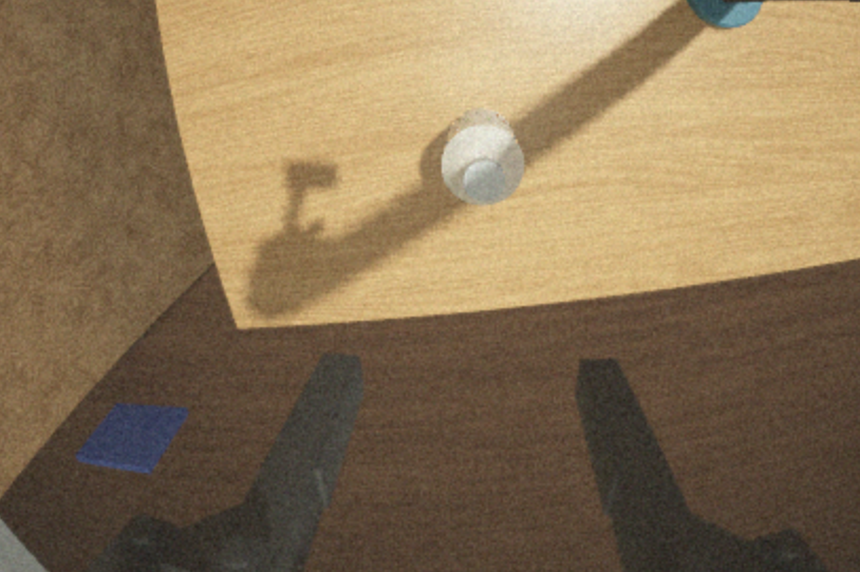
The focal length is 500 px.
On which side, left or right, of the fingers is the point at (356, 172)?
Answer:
Going by the photo, left.
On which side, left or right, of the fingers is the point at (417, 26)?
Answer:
Going by the photo, left.
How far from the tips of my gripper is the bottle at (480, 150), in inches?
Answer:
Around 11.3 in, I'd say.
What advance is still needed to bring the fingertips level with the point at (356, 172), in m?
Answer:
About 0.415 m.
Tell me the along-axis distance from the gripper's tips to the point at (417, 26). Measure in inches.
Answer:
Roughly 16.2 in ahead of the tips.
